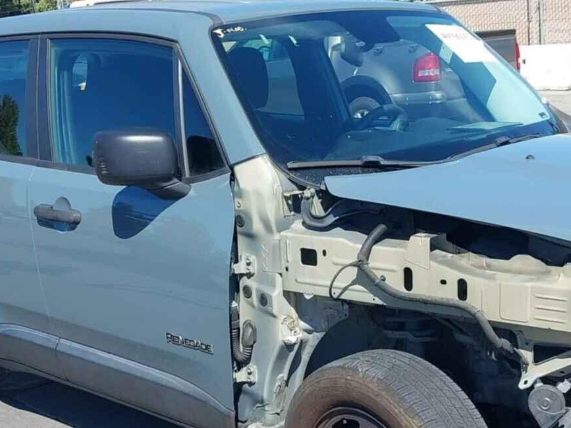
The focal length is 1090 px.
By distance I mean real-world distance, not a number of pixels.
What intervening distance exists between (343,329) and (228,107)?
0.91m

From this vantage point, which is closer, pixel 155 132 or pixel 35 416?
pixel 155 132

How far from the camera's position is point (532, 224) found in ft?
10.5

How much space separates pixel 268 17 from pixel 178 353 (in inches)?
54.5

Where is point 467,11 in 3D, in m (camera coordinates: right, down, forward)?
(5.59, -6.19, 34.03)

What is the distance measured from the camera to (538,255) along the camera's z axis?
3336 mm

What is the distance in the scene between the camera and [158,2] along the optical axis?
4.78m

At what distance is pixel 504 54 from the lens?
9.05m

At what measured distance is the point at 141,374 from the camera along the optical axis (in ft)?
14.5

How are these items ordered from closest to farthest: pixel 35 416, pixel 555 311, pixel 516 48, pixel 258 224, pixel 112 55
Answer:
pixel 555 311 → pixel 258 224 → pixel 112 55 → pixel 35 416 → pixel 516 48

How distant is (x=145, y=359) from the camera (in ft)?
14.5

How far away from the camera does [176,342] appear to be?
422cm

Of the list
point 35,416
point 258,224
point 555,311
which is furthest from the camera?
point 35,416

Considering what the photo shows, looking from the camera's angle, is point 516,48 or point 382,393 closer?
point 382,393

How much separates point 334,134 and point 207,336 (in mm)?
894

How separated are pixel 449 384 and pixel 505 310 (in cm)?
36

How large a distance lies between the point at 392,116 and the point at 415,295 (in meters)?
1.09

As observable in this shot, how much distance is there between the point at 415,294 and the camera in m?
3.41

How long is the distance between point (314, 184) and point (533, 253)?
854 millimetres

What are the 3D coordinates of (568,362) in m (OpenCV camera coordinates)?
(0.83, 0.43, 3.15)

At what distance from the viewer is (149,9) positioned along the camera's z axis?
4.59 metres

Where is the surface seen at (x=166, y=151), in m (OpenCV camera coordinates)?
(-0.42, -0.22, 3.92)

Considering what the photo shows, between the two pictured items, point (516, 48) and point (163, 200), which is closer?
point (163, 200)
